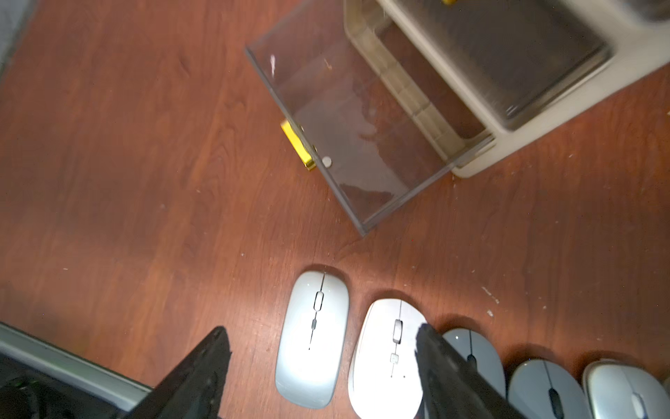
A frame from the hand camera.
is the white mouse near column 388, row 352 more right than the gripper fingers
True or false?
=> True.
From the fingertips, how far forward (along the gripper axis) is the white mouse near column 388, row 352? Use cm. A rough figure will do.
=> 7 centimetres.
